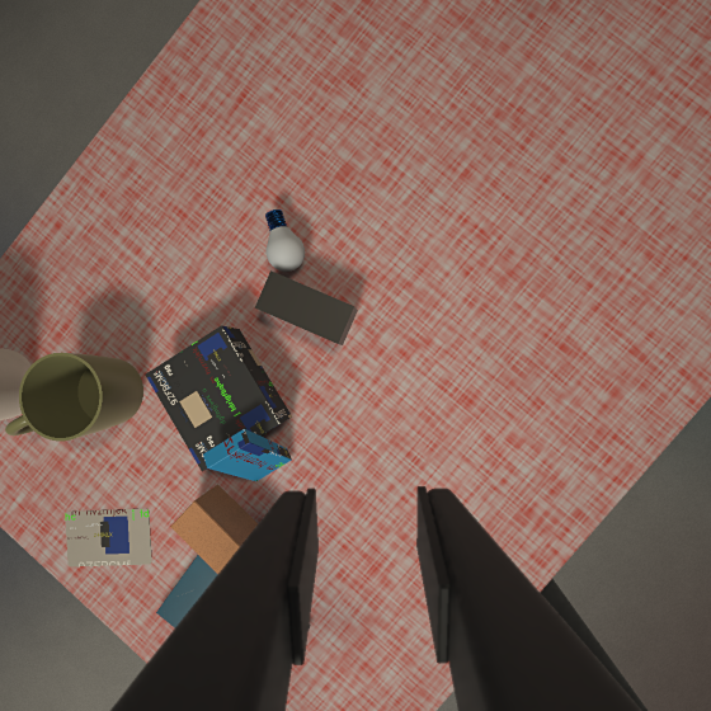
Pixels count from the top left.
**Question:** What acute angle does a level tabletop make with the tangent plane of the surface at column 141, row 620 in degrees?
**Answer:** 0°

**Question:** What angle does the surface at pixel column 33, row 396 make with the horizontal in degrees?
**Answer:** 88°

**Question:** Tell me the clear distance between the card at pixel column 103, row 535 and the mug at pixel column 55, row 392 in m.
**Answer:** 0.082 m

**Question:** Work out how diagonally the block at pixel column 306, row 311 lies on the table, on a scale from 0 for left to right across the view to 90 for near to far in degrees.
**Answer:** 23°

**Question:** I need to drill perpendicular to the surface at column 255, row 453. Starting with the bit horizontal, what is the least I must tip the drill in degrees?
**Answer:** 24°

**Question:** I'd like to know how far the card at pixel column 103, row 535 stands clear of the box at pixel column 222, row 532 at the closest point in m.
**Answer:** 0.048 m

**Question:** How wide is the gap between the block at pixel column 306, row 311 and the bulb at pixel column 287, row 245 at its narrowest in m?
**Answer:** 0.005 m

